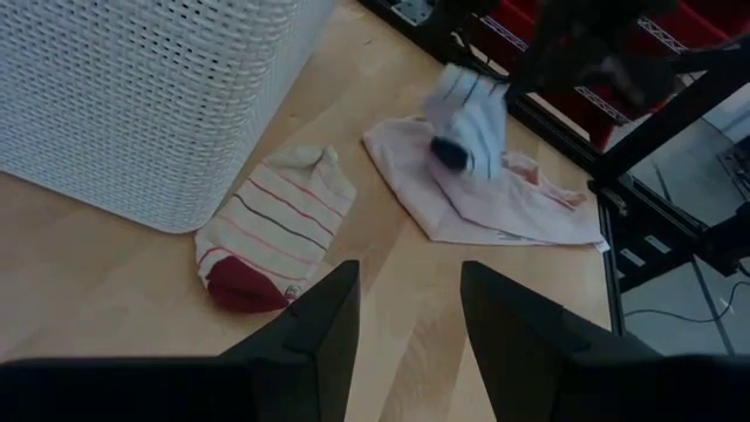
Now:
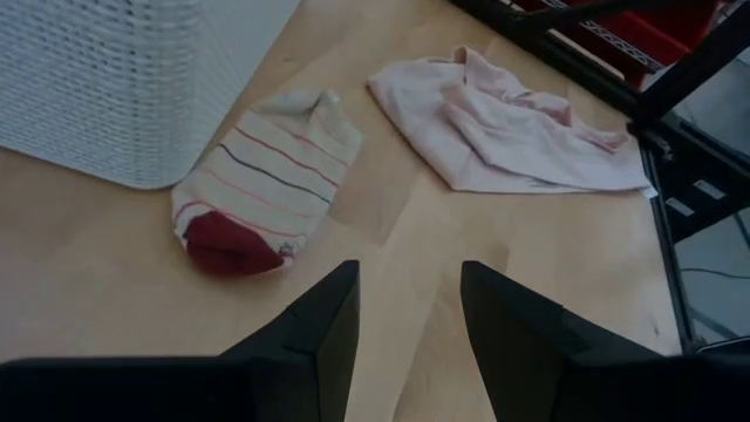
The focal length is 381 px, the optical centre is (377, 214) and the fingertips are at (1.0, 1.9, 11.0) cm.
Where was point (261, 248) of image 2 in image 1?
[270, 290]
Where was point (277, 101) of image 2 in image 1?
[285, 157]
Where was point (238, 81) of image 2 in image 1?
[255, 140]
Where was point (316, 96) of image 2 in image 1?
[319, 153]
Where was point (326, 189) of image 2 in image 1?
[323, 237]
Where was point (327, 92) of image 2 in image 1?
[328, 148]
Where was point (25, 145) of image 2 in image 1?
[79, 193]
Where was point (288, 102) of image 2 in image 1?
[295, 159]
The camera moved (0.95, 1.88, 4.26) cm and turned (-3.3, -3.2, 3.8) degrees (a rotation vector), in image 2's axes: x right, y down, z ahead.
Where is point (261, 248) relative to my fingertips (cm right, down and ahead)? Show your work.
Same point in image 1: (270, 290)
Lens distortion: small
Corrected for the turn = (270, 290) rotated by (3.3, 3.2, -3.8) degrees = (298, 273)
Disparity in x = 298 - 261 = 37 px
Pixels from centre = 298 - 377 = -79 px
Depth = (focal length × move right - pixels from centre × move ahead) / disparity = (381 × 0.95 - (-79) × 4.26) / 37 = (361.95 - (-336.54)) / 37 = 698.49 / 37 = 18.9 cm
Right of the camera = (x - centre x) × depth / focal length = (261 - 377) × 18.9 / 381 = -5.8 cm
Down from the camera = (y - centre y) × depth / focal length = (248 - 214) × 18.9 / 381 = 1.7 cm
From the fingertips = (right, down, depth) - fingertips = (-5.8, 1.7, 18.9) - (1.0, 1.9, 11.0) = (-6.8, -0.2, 7.9) cm
Between the fingers? no
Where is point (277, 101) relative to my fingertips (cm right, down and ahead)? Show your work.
Same point in image 1: (285, 157)
Lens distortion: small
Corrected for the turn = (285, 157) rotated by (3.3, 3.2, -3.8) degrees = (302, 141)
Disparity in y = 141 - 101 = 40 px
Pixels from centre = 141 - 214 = -73 px
Depth = (focal length × move down - pixels from centre × move ahead) / disparity = (381 × 1.88 - (-73) × 4.26) / 40 = (716.28 - (-310.98)) / 40 = 1027.26 / 40 = 25.7 cm
Right of the camera = (x - centre x) × depth / focal length = (277 - 377) × 25.7 / 381 = -6.7 cm
Down from the camera = (y - centre y) × depth / focal length = (101 - 214) × 25.7 / 381 = -7.6 cm
From the fingertips = (right, down, depth) - fingertips = (-6.7, -7.6, 25.7) - (1.0, 1.9, 11.0) = (-7.7, -9.5, 14.7) cm
Between the fingers? no
